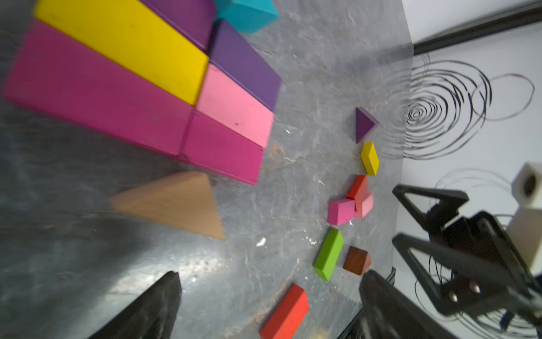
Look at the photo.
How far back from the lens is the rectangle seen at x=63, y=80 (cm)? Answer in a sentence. From where the picture was taken, the rectangle seen at x=63, y=80 is about 7.2 centimeters away.
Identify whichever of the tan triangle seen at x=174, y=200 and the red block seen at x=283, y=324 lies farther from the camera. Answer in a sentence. Given the tan triangle seen at x=174, y=200 and the red block seen at x=283, y=324, the farther one from the lens is the red block.
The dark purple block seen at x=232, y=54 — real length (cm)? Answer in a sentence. A ruler laid along the dark purple block seen at x=232, y=54 would read about 6.0 centimeters.
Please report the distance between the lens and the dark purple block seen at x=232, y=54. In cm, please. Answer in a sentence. The distance from the camera to the dark purple block seen at x=232, y=54 is 12.4 centimeters.
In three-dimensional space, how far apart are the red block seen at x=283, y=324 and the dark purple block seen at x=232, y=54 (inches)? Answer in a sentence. The straight-line distance between the red block seen at x=283, y=324 and the dark purple block seen at x=232, y=54 is 8.8 inches.
